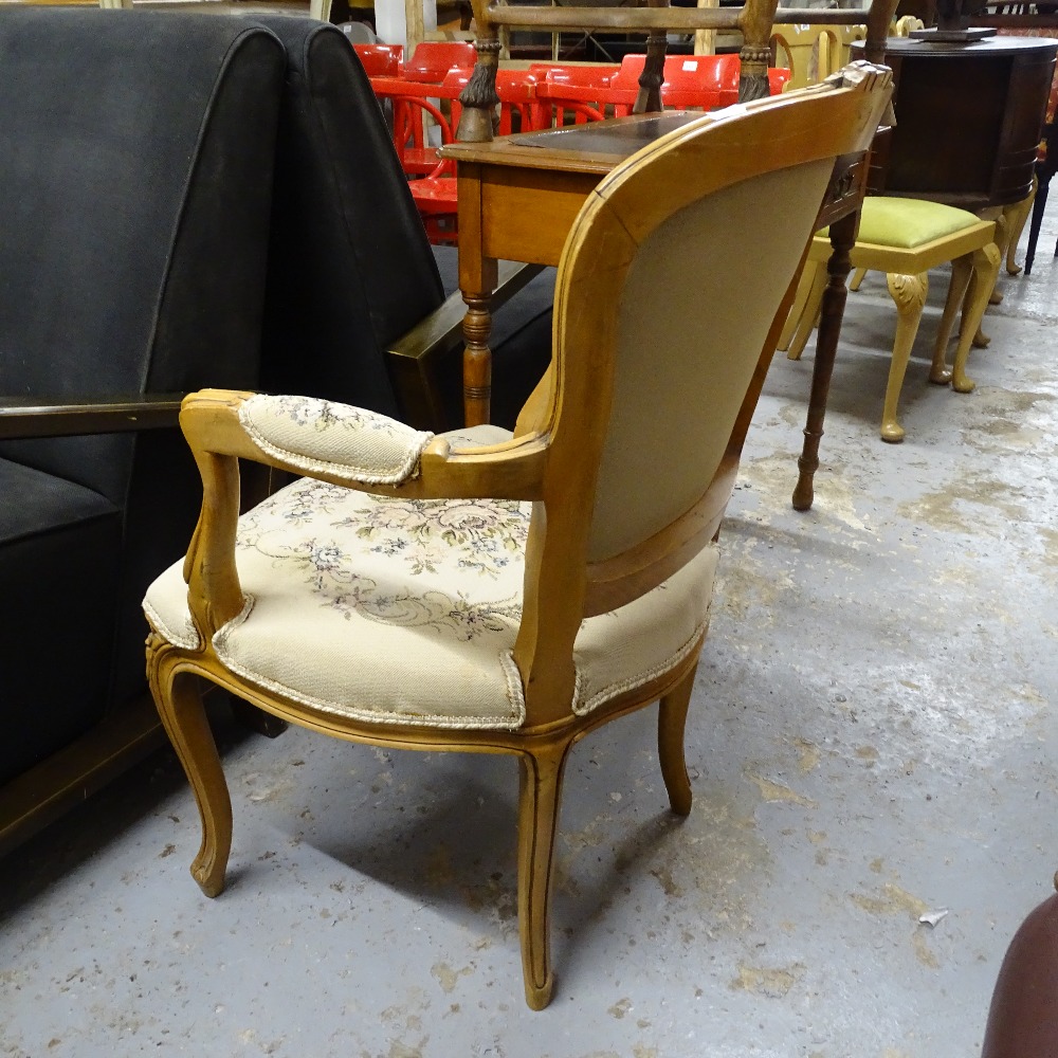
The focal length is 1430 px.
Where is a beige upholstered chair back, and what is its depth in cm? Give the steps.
Pixel: (669, 343)
Endpoints: (525, 673), (774, 97)
Apparent size = sqrt((774 - 525)^2 + (673 - 97)^2) = 628 px
Physical size ≈ 62.9 cm
Distance = focal length * physical size / apparent size = 1430 * 62.9 / 628 = 143.2 cm
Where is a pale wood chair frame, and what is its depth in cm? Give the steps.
Pixel: (541, 479)
Endpoints: (217, 892), (864, 73)
Apparent size = sqrt((864 - 217)^2 + (892 - 73)^2) = 1044 px
Physical size ≈ 110.5 cm
Distance = focal length * physical size / apparent size = 1430 * 110.5 / 1044 = 151.4 cm
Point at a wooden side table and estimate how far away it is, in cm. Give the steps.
Pixel: (546, 211)
Endpoints: (460, 201), (844, 299)
Apparent size = sqrt((844 - 460)^2 + (299 - 201)^2) = 396 px
Physical size ≈ 59.7 cm
Distance = focal length * physical size / apparent size = 1430 * 59.7 / 396 = 215.6 cm
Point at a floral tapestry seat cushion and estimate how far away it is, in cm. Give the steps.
Pixel: (415, 608)
Endpoints: (152, 587), (698, 634)
Apparent size = sqrt((698 - 152)^2 + (634 - 587)^2) = 548 px
Physical size ≈ 63.7 cm
Distance = focal length * physical size / apparent size = 1430 * 63.7 / 548 = 166.2 cm
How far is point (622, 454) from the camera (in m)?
1.469
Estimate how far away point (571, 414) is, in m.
1.392
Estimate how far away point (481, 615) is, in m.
1.634
